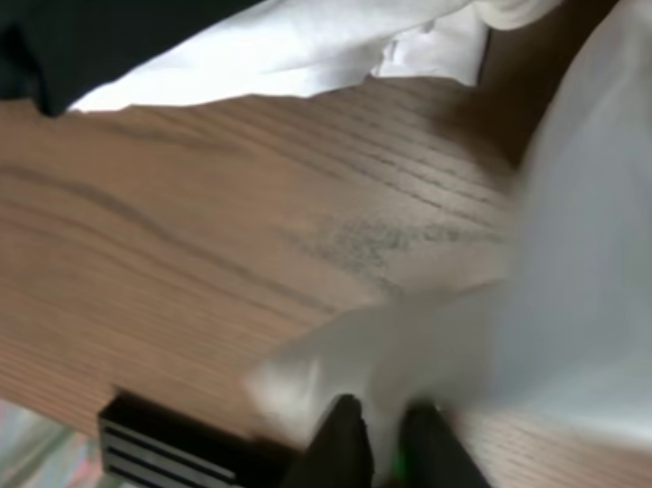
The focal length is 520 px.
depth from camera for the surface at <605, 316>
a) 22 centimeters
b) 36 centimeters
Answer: a
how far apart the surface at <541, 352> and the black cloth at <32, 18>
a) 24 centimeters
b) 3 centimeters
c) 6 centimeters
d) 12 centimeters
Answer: a
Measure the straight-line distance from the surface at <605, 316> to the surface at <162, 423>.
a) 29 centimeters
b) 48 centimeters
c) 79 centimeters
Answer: a
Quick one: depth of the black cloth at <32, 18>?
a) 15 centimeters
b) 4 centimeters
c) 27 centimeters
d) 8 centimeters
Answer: a
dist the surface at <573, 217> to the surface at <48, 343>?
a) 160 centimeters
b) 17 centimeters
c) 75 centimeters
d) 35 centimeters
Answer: d
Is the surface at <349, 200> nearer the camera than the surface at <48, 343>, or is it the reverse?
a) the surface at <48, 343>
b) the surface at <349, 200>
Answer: b
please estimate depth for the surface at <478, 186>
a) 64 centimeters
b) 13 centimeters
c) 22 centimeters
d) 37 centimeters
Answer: c
